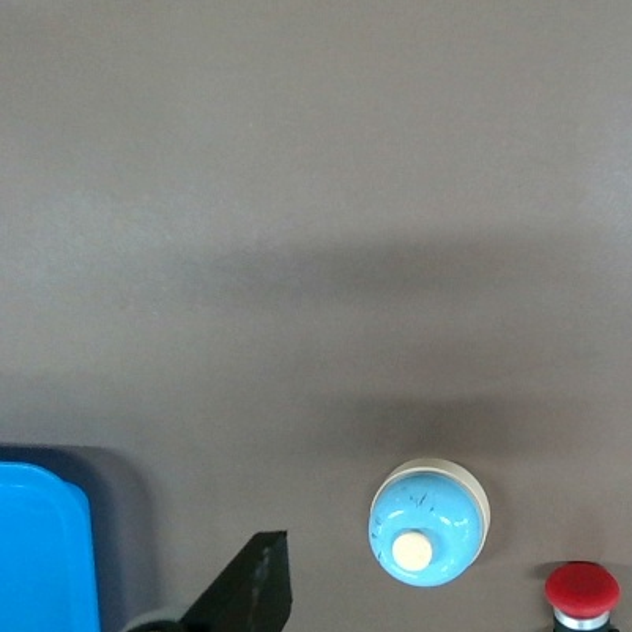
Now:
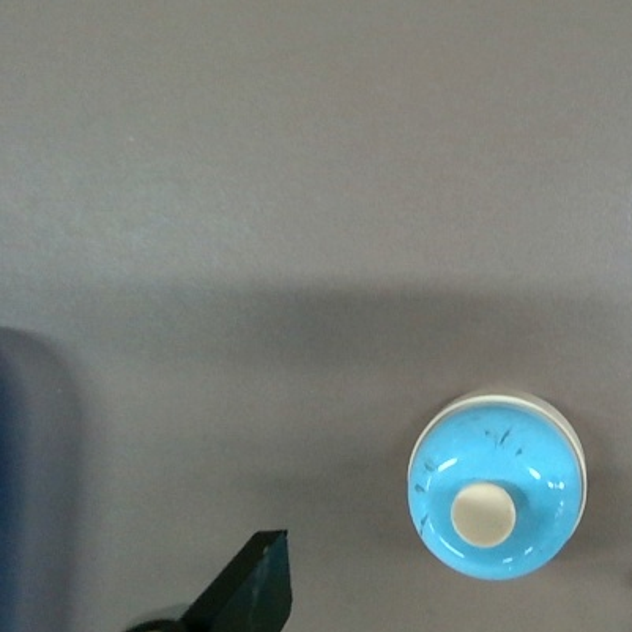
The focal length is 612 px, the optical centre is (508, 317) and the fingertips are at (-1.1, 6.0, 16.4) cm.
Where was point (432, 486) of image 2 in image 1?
[381, 534]
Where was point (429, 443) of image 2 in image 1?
[378, 505]
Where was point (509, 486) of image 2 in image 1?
[428, 530]
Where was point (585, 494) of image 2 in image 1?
[488, 521]
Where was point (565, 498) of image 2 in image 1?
[467, 532]
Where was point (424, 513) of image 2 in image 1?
[379, 550]
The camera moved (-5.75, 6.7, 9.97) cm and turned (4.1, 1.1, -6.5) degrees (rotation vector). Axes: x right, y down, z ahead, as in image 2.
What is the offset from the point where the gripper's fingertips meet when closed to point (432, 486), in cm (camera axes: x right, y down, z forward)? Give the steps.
Same point in image 1: (381, 534)
Lens distortion: small
With the camera's turn undone = (381, 534) rotated by (-4.1, -1.1, 6.5) degrees = (338, 569)
Disparity in x = 338 - 432 = -94 px
Pixels from centre = 338 - 508 = -170 px
Depth = (focal length × move right - pixels from centre × move ahead) / disparity = (612 × (-5.75) - (-170) × 9.97) / (-94) = (-3519 - (-1694.9)) / (-94) = -1824.1 / (-94) = 19.4 cm
Right of the camera = (x - centre x) × depth / focal length = (432 - 508) × 19.4 / 612 = -2.4 cm
Down from the camera = (y - centre y) × depth / focal length = (486 - 317) × 19.4 / 612 = 5.4 cm
Offset = (right, down, depth) - fingertips = (-2.4, 5.4, 19.4) - (-1.1, 6.0, 16.4) = (-1.3, -0.6, 3.0) cm
Between the fingers? no
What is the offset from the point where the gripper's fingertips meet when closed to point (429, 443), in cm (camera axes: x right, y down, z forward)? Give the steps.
Same point in image 1: (378, 505)
Lens distortion: small
With the camera's turn undone = (378, 505) rotated by (-4.1, -1.1, 6.5) degrees = (339, 538)
Disparity in y = 538 - 443 = 95 px
Pixels from centre = 538 - 317 = 221 px
Depth = (focal length × move down - pixels from centre × move ahead) / disparity = (612 × 6.7 - 221 × 9.97) / 95 = (4100.4 - 2203.37) / 95 = 1897.03 / 95 = 20.0 cm
Right of the camera = (x - centre x) × depth / focal length = (429 - 508) × 20.0 / 612 = -2.6 cm
Down from the camera = (y - centre y) × depth / focal length = (443 - 317) × 20.0 / 612 = 4.1 cm
Offset = (right, down, depth) - fingertips = (-2.6, 4.1, 20.0) - (-1.1, 6.0, 16.4) = (-1.5, -1.9, 3.6) cm
Between the fingers? no
